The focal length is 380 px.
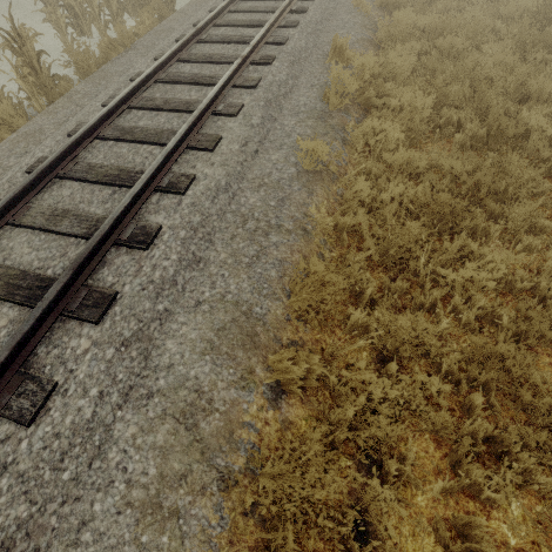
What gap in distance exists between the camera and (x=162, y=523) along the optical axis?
8.58 feet

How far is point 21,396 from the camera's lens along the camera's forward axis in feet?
9.92

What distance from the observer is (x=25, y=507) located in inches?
102

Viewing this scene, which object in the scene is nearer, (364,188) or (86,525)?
(86,525)

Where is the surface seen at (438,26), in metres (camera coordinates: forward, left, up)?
(8.26, -3.49, 5.39)

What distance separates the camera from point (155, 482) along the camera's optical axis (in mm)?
2774

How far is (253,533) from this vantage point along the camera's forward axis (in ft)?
9.29

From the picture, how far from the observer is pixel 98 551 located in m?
2.51

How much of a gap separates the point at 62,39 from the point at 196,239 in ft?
31.2

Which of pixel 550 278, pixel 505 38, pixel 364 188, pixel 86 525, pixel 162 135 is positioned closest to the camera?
pixel 86 525

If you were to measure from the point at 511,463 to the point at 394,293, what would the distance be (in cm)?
192

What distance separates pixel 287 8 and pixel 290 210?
7.02 metres

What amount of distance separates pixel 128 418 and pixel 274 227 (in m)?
2.57

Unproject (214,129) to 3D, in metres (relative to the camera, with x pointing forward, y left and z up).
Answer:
(5.72, 0.96, 2.25)

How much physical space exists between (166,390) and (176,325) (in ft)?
2.16

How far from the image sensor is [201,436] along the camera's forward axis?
117 inches

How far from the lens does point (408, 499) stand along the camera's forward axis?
314 cm

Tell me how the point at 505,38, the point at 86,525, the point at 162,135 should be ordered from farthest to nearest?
the point at 505,38, the point at 162,135, the point at 86,525

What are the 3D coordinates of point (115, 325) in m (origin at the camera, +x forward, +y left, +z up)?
(3.51, 1.53, -0.47)

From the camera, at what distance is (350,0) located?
9837mm

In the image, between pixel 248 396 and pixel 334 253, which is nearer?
pixel 248 396

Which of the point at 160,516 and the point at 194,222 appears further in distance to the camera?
the point at 194,222

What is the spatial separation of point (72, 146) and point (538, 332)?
616 centimetres
